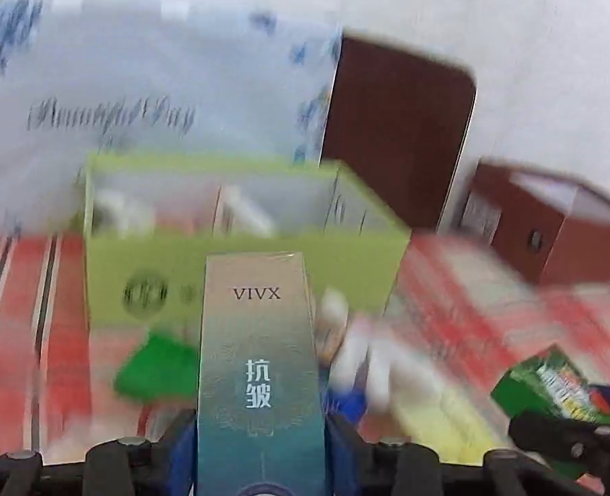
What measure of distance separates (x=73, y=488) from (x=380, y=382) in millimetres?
244

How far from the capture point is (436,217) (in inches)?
28.07

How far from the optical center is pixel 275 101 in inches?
21.34

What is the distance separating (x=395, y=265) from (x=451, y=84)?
11.76 inches

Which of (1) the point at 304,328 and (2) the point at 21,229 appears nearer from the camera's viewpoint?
(1) the point at 304,328

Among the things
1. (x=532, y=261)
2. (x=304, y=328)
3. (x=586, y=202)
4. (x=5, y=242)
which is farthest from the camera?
(x=586, y=202)

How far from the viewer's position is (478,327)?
0.517m

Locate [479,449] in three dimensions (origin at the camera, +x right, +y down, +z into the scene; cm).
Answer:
(13.0, 14.3, 33.3)

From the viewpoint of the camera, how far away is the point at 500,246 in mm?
671

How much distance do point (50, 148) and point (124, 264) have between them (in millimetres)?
199

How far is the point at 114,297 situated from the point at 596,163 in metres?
0.870

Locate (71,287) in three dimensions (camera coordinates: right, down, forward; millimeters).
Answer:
(-210, 33, 423)

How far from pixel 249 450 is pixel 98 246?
0.885 ft

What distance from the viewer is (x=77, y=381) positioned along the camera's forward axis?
0.329m

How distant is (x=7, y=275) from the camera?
1.361 feet

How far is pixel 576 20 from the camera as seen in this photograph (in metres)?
0.666

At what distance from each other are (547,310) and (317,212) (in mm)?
312

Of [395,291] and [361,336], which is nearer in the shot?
[361,336]

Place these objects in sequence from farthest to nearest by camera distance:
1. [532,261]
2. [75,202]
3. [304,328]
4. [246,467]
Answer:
[532,261] → [75,202] → [304,328] → [246,467]

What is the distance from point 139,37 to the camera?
17.82 inches

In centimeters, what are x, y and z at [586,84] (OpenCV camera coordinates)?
(48.1, -28.7, 73.6)

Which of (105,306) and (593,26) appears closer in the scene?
(105,306)

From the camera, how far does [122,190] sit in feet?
1.609
